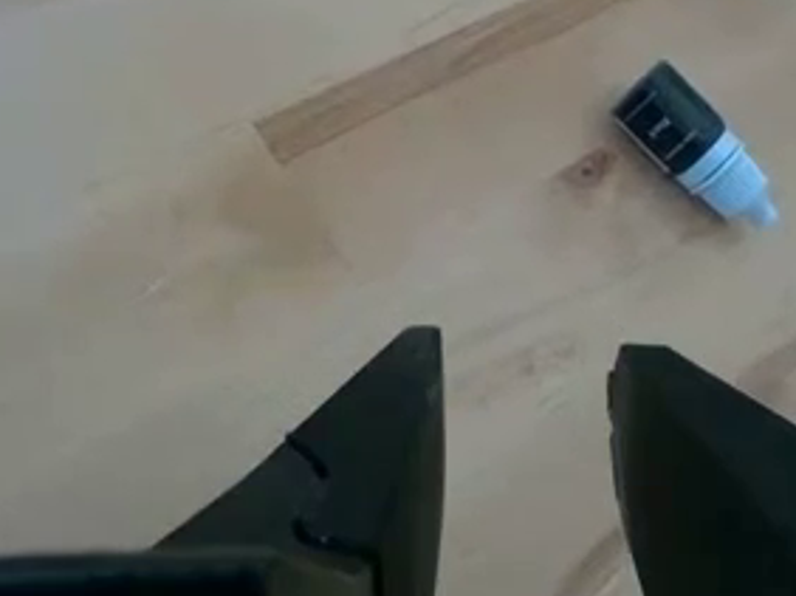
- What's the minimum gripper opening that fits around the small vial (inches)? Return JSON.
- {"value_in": 0.7}
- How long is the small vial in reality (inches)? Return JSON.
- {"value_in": 1.9}
